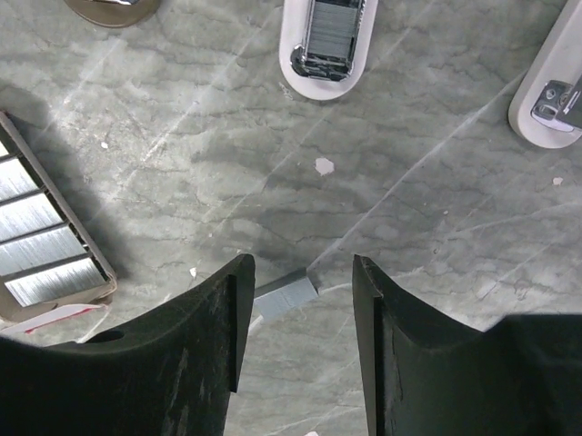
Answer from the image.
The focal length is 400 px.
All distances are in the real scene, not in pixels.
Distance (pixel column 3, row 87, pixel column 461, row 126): 15 cm.
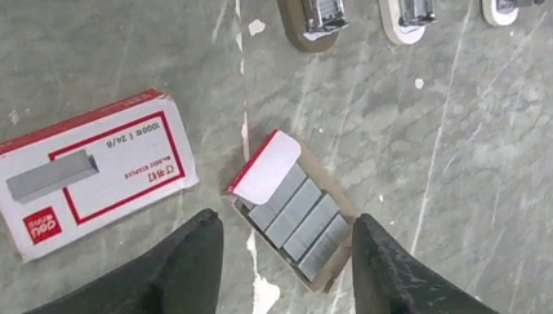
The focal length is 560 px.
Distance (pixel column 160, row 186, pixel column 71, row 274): 5 cm.
